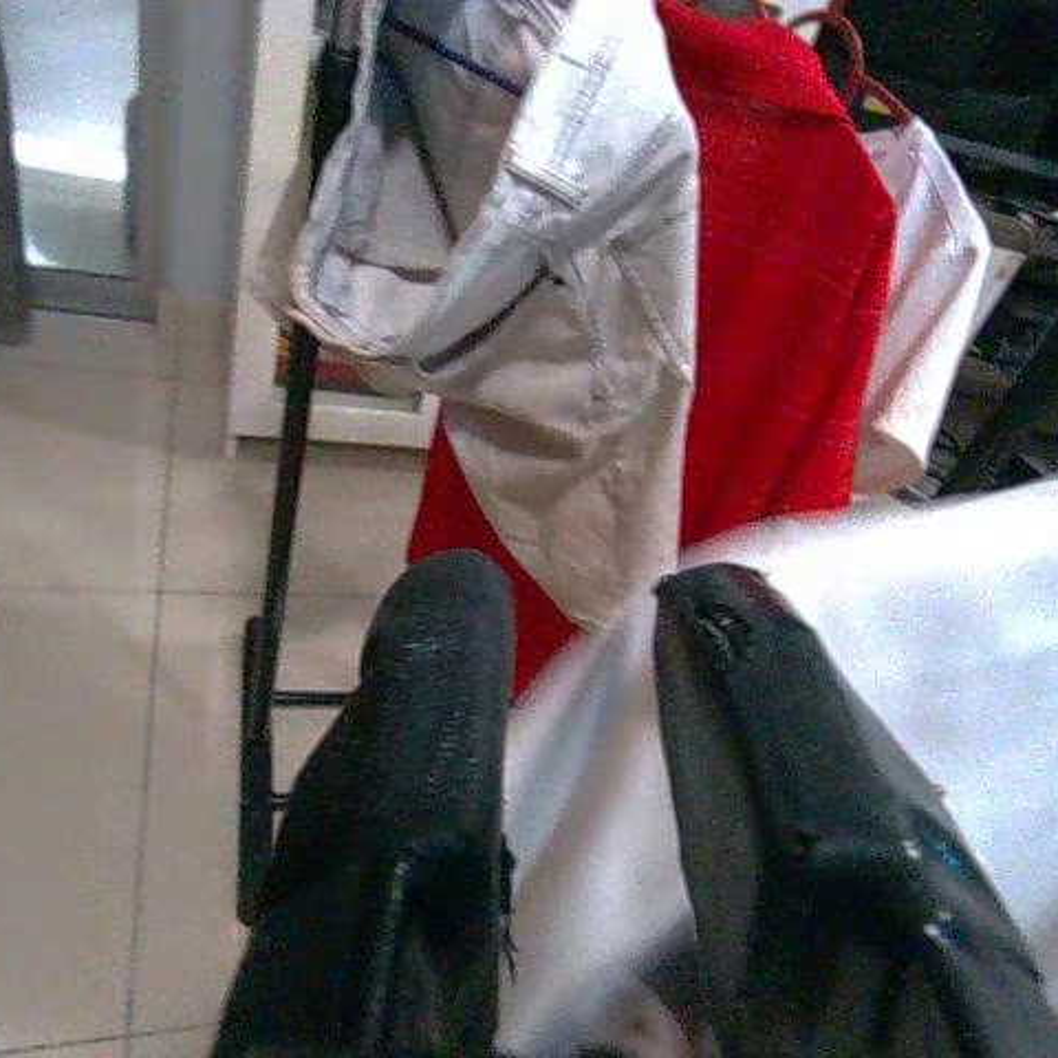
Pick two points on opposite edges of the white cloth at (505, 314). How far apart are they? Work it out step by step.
Real size ~ 27.3 cm
Opposite edges: (287, 314), (693, 314)
Size in pixels = 693 - 287 = 406 px
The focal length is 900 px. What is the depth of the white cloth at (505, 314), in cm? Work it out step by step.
Distance from the camera = focal length * real size / size in pixels = 900 * 27.3 / 406 = 60.5 cm
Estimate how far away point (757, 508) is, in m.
0.683
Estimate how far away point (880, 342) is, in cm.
64.1
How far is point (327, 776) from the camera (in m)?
0.065
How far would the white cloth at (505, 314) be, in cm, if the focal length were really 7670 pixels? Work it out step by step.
Distance from the camera = focal length * real size / size in pixels = 7670 * 27.3 / 406 = 515.7 cm
